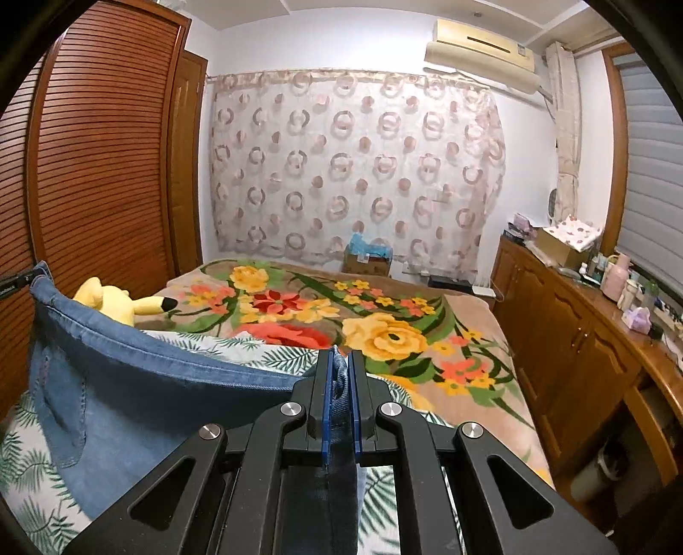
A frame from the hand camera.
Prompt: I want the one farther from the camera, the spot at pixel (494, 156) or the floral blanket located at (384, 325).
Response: The spot at pixel (494, 156)

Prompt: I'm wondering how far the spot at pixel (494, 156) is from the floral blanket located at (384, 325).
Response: ~1.53 m

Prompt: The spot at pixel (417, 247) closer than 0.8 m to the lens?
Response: No

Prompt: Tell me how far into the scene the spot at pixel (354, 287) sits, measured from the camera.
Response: ~1.18 m

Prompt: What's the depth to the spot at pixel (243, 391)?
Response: ~0.12 m

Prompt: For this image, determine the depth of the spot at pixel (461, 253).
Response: ~1.78 m

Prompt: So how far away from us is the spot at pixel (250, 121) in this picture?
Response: ~1.62 m

